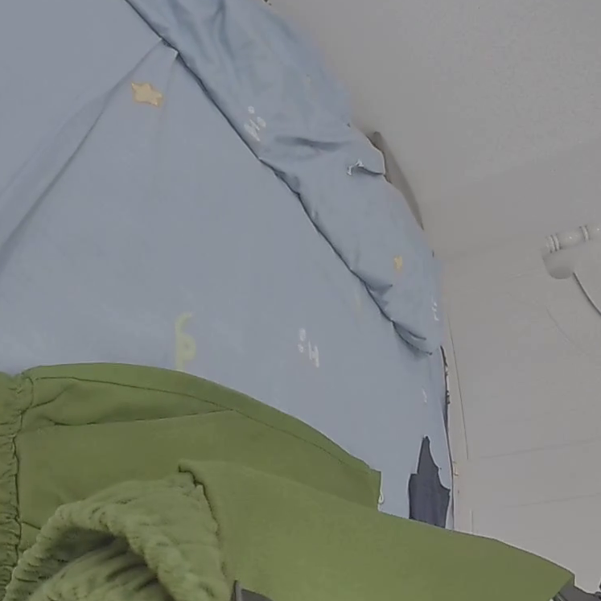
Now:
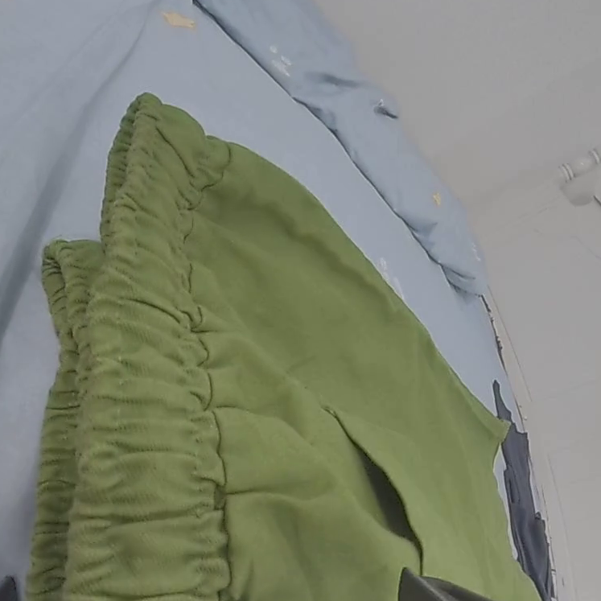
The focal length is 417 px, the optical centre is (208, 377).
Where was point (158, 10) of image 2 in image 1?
[127, 86]
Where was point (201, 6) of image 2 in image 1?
[184, 65]
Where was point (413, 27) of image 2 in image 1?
[433, 74]
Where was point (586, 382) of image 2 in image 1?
[523, 452]
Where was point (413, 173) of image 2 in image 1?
[377, 236]
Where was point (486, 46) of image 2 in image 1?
[503, 104]
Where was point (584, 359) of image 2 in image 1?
[526, 429]
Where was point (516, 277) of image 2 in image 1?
[481, 337]
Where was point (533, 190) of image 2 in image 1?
[516, 255]
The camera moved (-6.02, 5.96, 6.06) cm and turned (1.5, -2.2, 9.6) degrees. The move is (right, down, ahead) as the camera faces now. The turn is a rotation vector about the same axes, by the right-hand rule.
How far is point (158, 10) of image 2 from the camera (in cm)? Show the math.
Same point in image 1: (127, 86)
Lens distortion: too large to triangulate
Depth by eye ~ 26.2 cm
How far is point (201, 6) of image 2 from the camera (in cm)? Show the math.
Same point in image 1: (184, 65)
Lens distortion: too large to triangulate
Depth by eye ~ 35.5 cm
